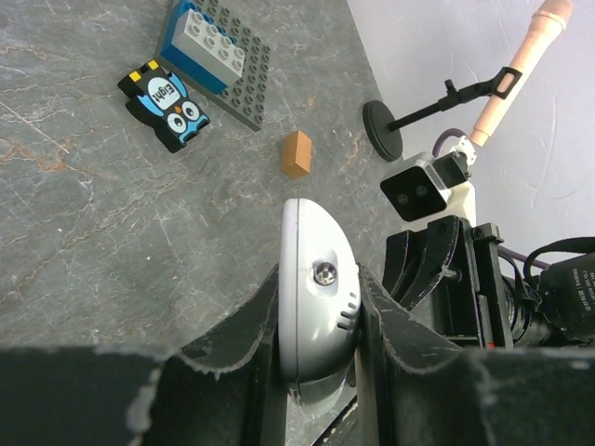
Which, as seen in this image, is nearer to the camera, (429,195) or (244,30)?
(429,195)

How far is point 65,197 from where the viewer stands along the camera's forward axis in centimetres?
28.3

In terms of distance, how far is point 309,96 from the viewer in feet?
1.86

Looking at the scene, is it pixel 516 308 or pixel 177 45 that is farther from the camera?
pixel 177 45

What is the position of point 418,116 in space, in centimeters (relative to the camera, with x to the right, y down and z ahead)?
(21.2, -18.6, 68.2)

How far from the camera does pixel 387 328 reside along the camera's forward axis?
3.33 inches

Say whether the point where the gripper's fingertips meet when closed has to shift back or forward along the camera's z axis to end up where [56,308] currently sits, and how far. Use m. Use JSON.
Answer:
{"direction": "forward", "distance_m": 0.111}

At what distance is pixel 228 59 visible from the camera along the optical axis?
14.88 inches

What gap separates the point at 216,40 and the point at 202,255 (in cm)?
19.7

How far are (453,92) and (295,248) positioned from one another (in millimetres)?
627

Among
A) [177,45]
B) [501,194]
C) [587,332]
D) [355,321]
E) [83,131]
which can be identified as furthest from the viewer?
[501,194]

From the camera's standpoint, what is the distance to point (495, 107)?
23.16 inches

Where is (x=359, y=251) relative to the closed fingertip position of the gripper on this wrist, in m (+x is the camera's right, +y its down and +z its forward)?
(0.077, 0.020, 0.403)

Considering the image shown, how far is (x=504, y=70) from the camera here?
0.58m

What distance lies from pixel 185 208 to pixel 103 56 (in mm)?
138

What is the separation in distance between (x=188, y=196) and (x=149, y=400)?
1.112ft

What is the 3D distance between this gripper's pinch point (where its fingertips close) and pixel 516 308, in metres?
0.18

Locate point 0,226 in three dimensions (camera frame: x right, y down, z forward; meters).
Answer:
(-0.175, 0.002, 0.250)

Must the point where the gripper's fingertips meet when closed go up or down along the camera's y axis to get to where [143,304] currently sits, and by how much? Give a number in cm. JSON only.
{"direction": "down", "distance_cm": 4.0}

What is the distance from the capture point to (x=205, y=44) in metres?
0.36

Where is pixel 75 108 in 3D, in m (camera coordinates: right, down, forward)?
(-0.162, -0.085, 0.306)

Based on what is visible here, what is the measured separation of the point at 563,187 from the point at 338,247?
0.74 meters

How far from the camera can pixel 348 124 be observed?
63.5 cm

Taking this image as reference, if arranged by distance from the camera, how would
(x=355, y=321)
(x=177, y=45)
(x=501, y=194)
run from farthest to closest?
1. (x=501, y=194)
2. (x=177, y=45)
3. (x=355, y=321)

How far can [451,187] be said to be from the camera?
0.948 feet

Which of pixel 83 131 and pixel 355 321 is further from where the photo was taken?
pixel 83 131

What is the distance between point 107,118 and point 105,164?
40 mm
